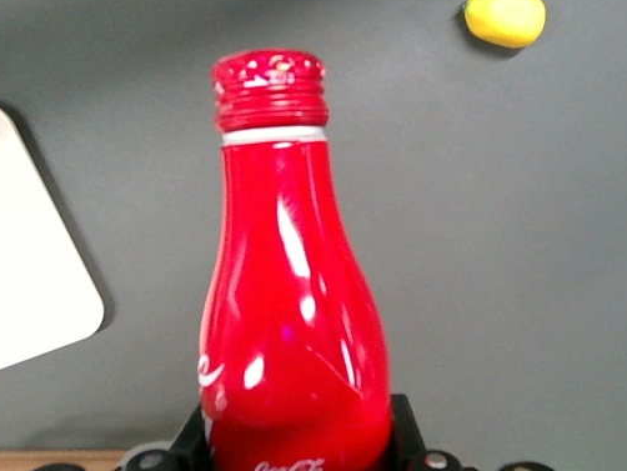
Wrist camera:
Please tell me the depth of the bottle at (287, 337) as seen from the camera.
10.5 cm
distance camera the spot at pixel (240, 446)
10.7 cm
Along the viewing direction, how far away is the spot at pixel (99, 226)?
52.3 cm
Distance of the spot at pixel (470, 176) from the lens?
52.9 cm
depth from camera for the spot at pixel (532, 302)
56.0 cm
